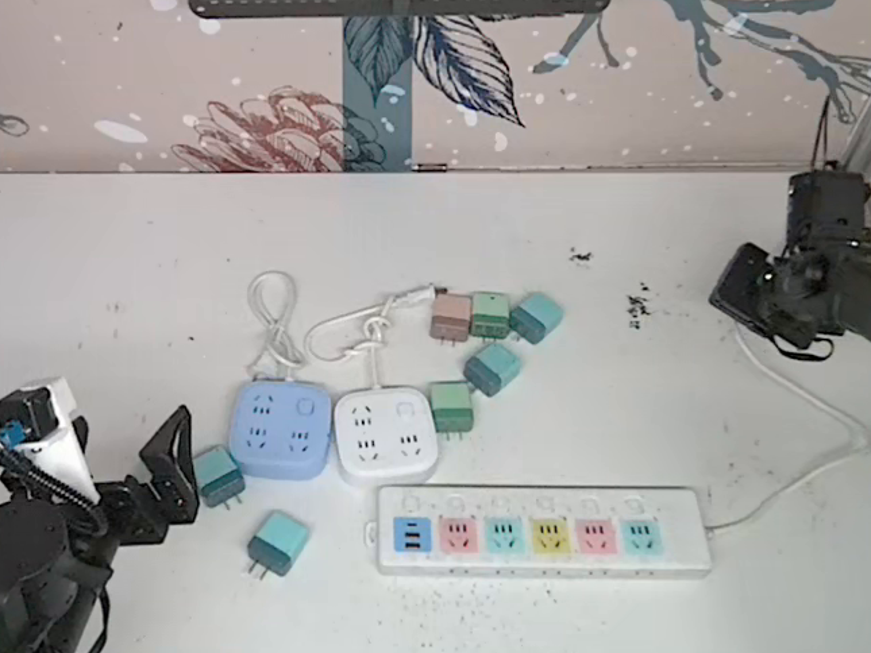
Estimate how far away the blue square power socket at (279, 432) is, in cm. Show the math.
Endpoints: (279, 378), (279, 485)
Real size ≈ 10.7 cm
Size in pixels = 485 − 378 = 107 px
Focal length ≈ 980 px
Distance = focal length × real size ÷ size in pixels = 980 × 10.7 ÷ 107 = 98.0 cm
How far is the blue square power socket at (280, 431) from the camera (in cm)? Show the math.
Endpoints: (228, 431), (332, 431)
Real size ≈ 10.3 cm
Size in pixels = 332 − 228 = 104 px
Distance = focal length × real size ÷ size in pixels = 980 × 10.3 ÷ 104 = 97.1 cm
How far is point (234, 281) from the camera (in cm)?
113.5
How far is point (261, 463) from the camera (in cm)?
96.2
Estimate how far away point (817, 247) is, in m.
0.785
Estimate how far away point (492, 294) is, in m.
1.097
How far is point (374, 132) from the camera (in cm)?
124.1
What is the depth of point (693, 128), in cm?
122.2
